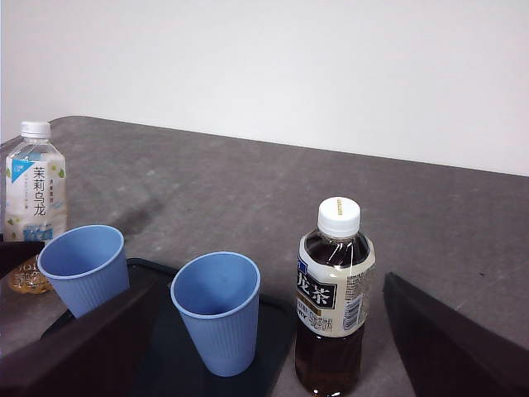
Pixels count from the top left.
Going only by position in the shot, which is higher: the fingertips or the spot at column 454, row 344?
The fingertips

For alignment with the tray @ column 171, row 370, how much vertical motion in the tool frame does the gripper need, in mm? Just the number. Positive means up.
-237

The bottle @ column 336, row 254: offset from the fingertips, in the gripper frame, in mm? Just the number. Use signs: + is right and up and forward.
48, -67, 138

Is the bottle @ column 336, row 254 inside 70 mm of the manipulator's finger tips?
No

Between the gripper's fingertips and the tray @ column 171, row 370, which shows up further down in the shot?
The tray @ column 171, row 370

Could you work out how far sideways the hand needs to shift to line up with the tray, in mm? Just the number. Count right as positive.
-104

